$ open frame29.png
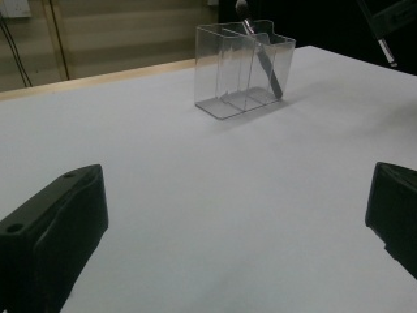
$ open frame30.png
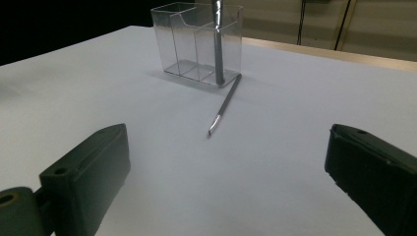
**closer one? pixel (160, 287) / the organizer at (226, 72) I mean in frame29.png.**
pixel (160, 287)

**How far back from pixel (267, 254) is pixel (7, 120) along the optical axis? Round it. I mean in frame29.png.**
13 cm

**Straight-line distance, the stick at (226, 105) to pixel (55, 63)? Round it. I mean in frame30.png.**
40 cm

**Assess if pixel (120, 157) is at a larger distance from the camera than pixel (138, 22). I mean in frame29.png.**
no

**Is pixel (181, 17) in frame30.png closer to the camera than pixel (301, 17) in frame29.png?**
yes

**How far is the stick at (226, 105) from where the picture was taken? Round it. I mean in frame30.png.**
27 cm

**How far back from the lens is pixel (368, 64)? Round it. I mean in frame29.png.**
60 cm

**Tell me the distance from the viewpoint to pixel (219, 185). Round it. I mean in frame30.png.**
18 cm

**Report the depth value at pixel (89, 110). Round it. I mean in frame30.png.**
29 cm

